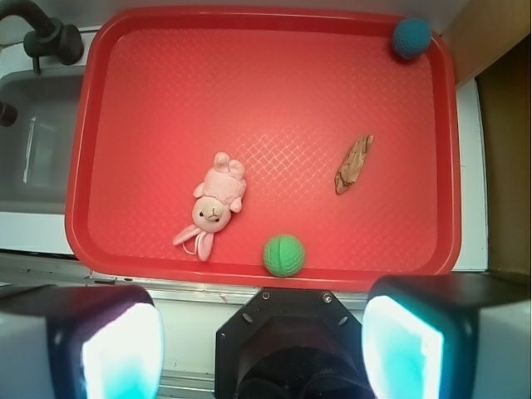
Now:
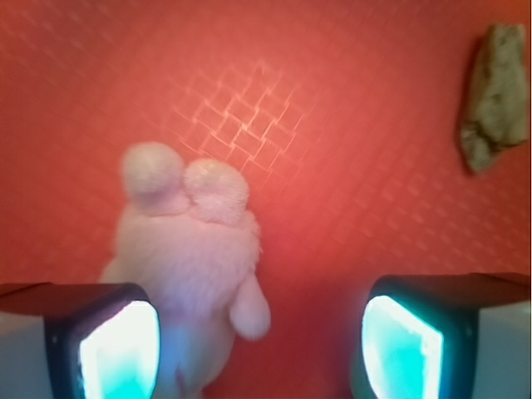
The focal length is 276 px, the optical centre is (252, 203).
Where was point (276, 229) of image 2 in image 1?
[254, 193]
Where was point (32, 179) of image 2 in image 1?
[179, 154]
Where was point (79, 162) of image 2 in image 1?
[196, 153]
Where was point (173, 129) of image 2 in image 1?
[229, 150]
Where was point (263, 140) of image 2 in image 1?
[258, 161]
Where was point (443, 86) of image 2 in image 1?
[334, 157]
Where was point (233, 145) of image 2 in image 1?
[247, 161]
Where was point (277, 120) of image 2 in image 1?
[264, 156]
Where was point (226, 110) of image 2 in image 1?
[248, 149]
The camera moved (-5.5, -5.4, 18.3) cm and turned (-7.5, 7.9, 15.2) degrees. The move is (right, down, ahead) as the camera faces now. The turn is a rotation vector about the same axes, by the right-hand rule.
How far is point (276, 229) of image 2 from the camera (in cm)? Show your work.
Match in image 1: (254, 193)
Lens distortion: small
Corrected for the turn = (254, 193) rotated by (7.5, -7.9, -15.2) degrees = (208, 161)
Disparity in x = 208 - 276 = -68 px
Pixels from centre = 208 - 252 = -44 px
Depth = (focal length * move right - pixels from centre * move ahead) / disparity = (276 * (-5.5) - (-44) * 18.3) / (-68) = (-1518 - (-805.2)) / (-68) = -712.8 / (-68) = 10.5 cm
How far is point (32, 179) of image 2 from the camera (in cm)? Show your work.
Match in image 1: (179, 154)
Lens distortion: too large to triangulate
Depth ~ 9.7 cm
